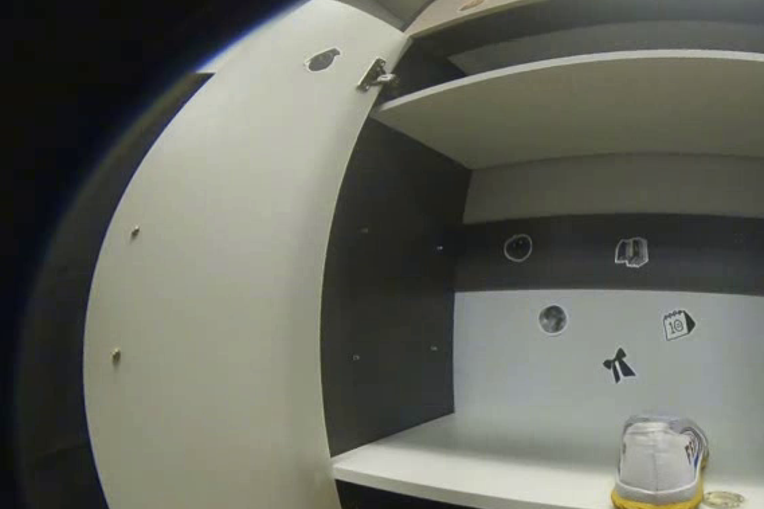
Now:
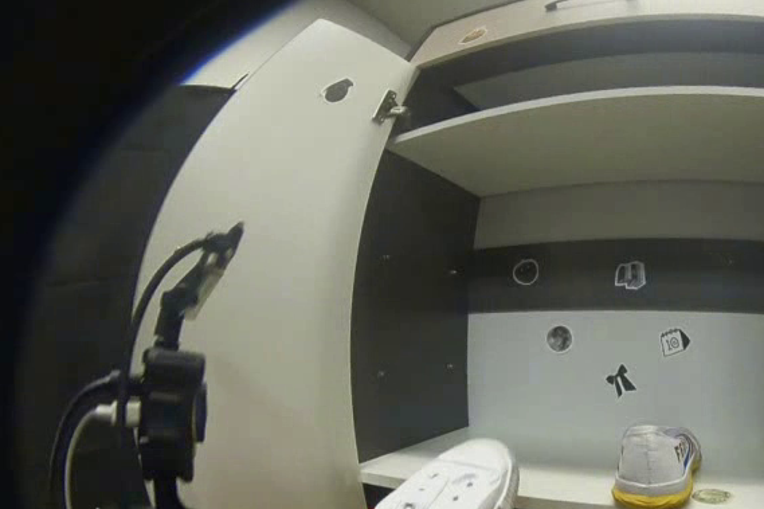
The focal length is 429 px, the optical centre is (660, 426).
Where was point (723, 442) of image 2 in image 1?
[730, 436]
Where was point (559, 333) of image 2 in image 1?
[552, 314]
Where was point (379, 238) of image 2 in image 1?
[358, 210]
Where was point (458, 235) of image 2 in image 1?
[446, 209]
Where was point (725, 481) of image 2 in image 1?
[736, 482]
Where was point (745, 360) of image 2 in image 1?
[755, 346]
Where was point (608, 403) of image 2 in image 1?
[605, 390]
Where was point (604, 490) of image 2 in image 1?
[603, 493]
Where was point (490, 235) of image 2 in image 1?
[481, 209]
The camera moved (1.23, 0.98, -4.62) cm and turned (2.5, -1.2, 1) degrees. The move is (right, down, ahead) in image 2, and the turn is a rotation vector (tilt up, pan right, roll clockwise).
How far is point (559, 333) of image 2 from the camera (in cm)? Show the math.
Match in image 1: (552, 314)
Lens distortion: too large to triangulate
Depth ≈ 60.8 cm
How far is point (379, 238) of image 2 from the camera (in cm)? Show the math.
Match in image 1: (358, 210)
Lens distortion: too large to triangulate
Depth ≈ 37.4 cm
